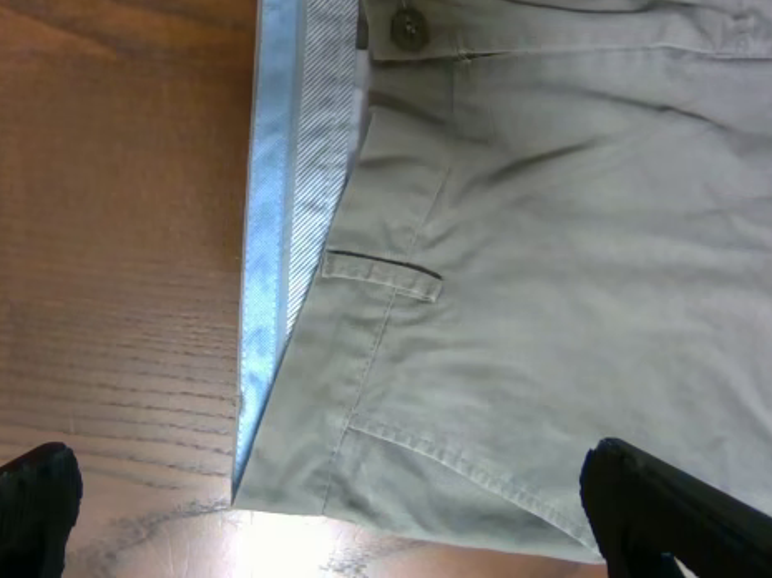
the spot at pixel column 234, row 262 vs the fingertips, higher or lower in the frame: higher
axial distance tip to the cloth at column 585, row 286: 12.9 centimeters
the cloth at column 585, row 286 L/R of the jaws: right
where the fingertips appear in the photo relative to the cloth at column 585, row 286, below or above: below
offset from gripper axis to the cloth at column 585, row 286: 10.5 centimeters right, 2.9 centimeters down
